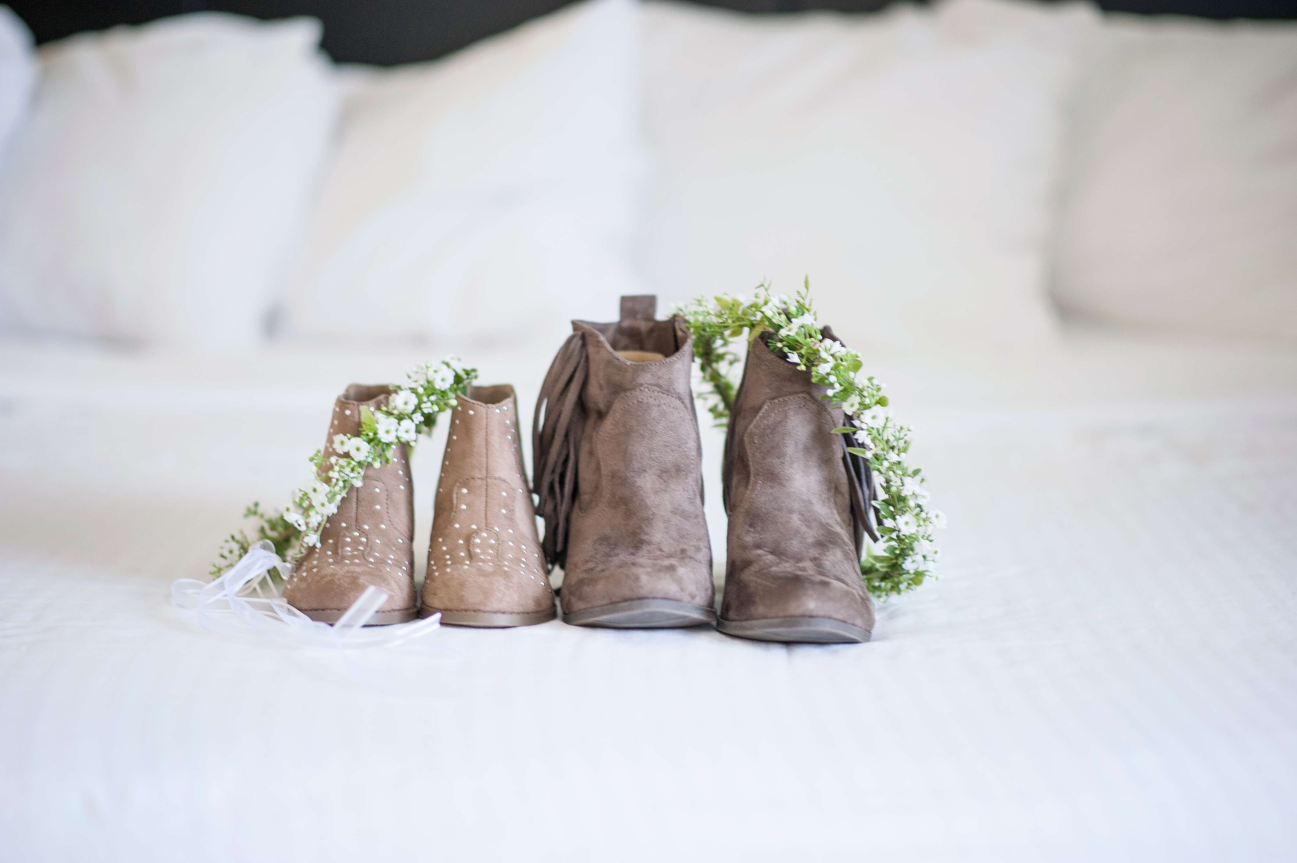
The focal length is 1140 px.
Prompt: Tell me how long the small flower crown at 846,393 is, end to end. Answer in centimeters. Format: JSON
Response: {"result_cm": 19.4}

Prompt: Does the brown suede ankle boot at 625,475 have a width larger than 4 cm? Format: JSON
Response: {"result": true}

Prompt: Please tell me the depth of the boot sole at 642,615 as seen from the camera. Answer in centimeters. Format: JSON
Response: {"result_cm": 61.5}

